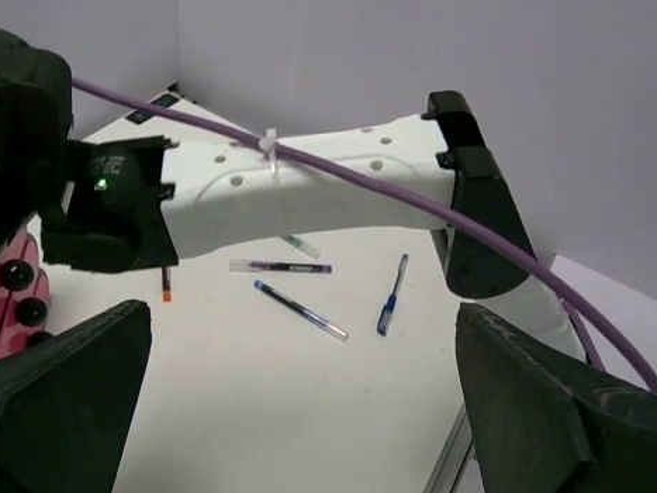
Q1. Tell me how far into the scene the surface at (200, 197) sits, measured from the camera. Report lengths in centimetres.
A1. The depth is 32.4 cm.

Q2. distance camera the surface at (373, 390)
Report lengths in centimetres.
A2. Estimated at 65.8 cm.

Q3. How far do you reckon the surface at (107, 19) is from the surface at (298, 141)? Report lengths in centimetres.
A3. approx 64.6 cm

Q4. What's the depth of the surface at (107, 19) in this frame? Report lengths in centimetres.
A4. The depth is 83.9 cm.

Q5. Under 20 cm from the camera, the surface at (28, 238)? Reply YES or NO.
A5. NO.

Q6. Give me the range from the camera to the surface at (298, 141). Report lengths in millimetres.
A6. About 353 mm.

